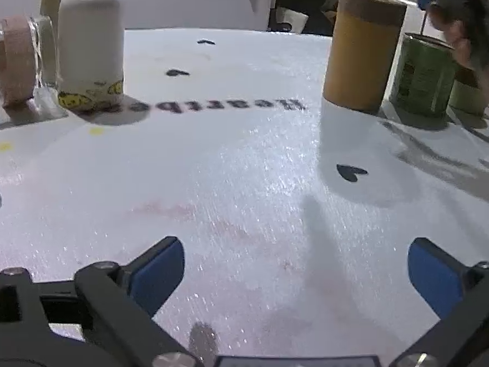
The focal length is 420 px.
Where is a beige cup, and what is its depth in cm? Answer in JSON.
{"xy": [369, 21], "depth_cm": 39.5}
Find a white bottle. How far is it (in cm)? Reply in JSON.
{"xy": [91, 13], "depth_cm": 30.1}
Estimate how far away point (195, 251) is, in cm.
20.0
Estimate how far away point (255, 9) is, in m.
1.336
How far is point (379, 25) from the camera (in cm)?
39.8
